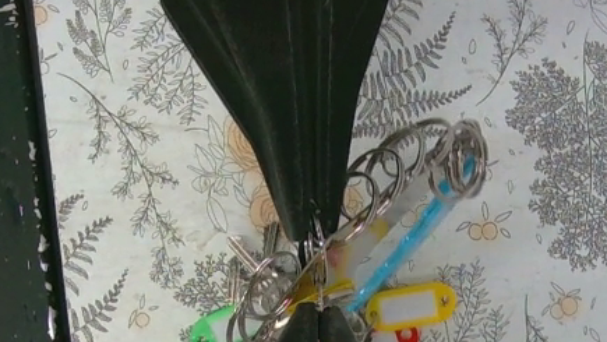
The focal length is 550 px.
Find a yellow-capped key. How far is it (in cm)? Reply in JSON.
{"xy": [416, 306], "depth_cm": 27.7}
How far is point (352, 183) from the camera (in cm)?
29.6
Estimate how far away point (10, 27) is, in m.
0.289
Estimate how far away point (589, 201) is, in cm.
30.3
